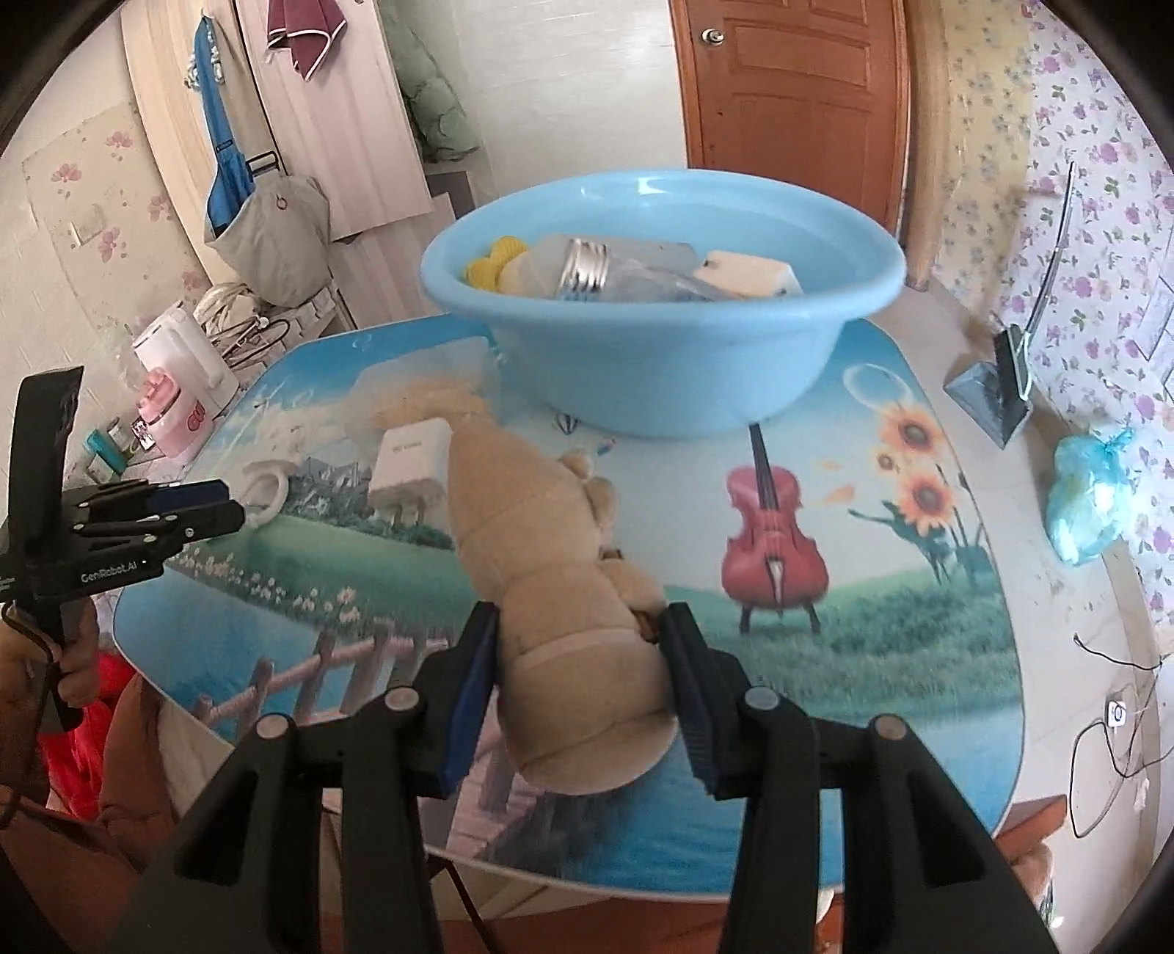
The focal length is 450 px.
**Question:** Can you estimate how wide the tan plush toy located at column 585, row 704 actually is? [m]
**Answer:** 0.038

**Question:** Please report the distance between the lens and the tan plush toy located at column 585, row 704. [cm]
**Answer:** 8.9

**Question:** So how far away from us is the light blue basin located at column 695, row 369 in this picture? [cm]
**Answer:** 15.6

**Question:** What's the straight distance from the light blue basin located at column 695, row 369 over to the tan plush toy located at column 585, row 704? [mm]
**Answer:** 120

